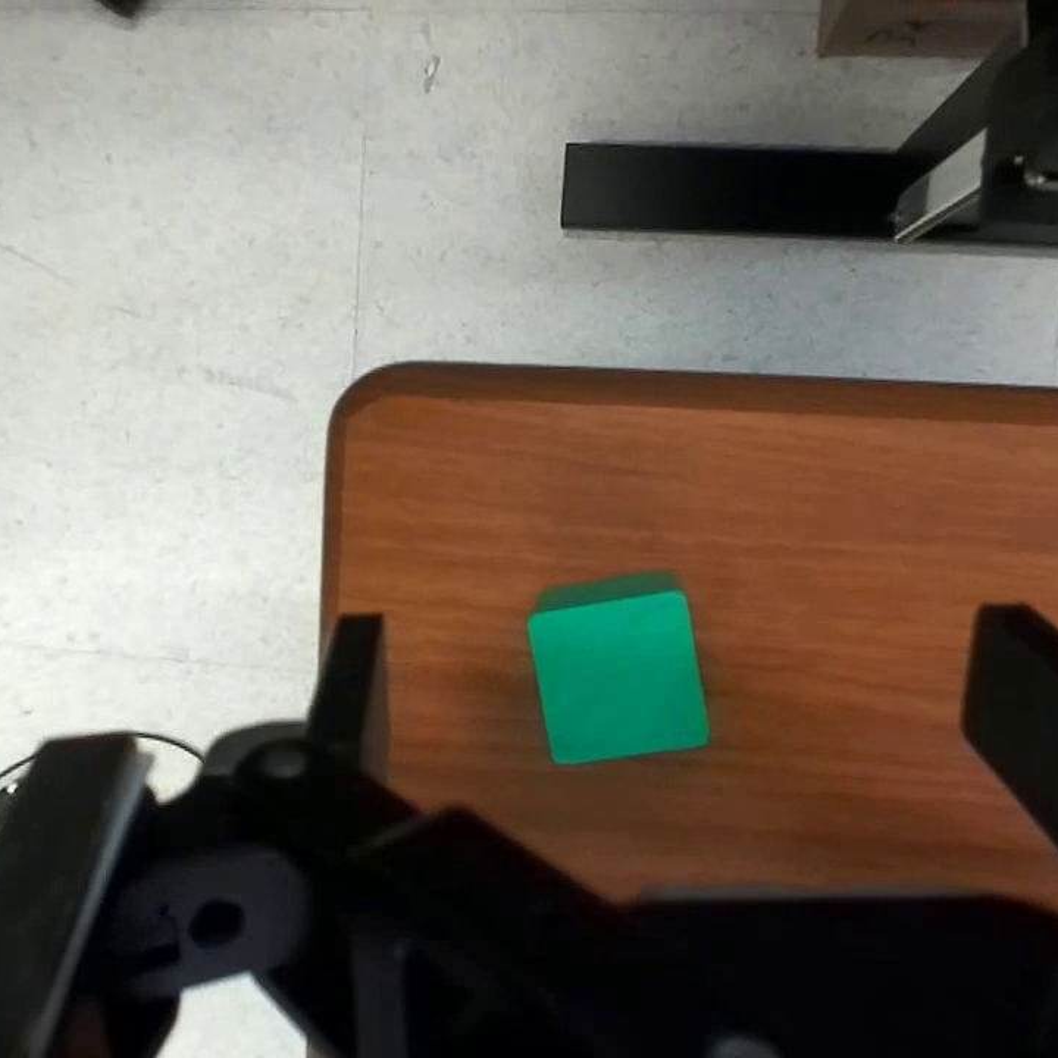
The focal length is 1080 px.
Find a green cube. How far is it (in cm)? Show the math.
Position in the image: (613, 634)
Endpoints: (537, 681), (696, 656)
Size in pixels = sqrt((696 - 537)^2 + (681 - 656)^2) = 161 px
True size ≈ 2.6 cm
Distance = focal length * true size / size in pixels = 1080 * 2.6 / 161 = 17.4 cm
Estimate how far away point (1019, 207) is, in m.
0.287
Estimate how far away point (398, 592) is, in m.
0.235
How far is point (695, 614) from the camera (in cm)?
22.7
